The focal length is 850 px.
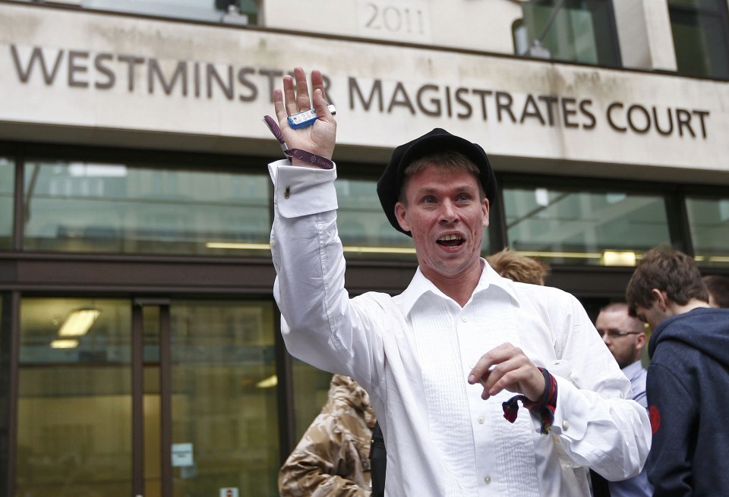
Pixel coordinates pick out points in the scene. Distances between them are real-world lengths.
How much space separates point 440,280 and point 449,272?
0.29 ft

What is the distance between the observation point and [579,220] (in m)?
8.61

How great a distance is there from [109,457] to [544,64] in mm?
5358

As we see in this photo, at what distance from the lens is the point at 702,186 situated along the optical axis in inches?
362

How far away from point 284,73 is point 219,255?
1.67m

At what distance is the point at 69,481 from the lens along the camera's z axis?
21.5 ft

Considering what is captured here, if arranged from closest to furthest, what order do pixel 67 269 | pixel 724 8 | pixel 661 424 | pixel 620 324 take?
pixel 661 424 → pixel 620 324 → pixel 67 269 → pixel 724 8

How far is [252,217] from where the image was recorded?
7.57 meters

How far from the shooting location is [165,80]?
23.0 ft

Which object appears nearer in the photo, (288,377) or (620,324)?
(620,324)

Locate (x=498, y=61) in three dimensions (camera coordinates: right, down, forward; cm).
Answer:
(128, -179, 813)

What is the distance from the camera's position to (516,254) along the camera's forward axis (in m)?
4.08

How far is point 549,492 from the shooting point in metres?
2.05

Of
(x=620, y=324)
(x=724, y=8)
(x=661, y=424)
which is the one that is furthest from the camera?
(x=724, y=8)

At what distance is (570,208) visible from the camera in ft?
28.3

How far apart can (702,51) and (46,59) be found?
6958 mm

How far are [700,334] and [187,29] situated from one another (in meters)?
5.33

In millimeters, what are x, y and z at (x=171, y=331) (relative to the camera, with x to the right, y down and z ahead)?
(-1608, 692, 7094)

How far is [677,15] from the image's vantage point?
9539 mm

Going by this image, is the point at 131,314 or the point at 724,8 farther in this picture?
the point at 724,8

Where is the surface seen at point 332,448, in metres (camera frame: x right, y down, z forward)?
(-0.13, 0.81, 3.46)

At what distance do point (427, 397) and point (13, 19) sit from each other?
5.77 metres

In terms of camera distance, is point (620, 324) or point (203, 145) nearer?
point (620, 324)
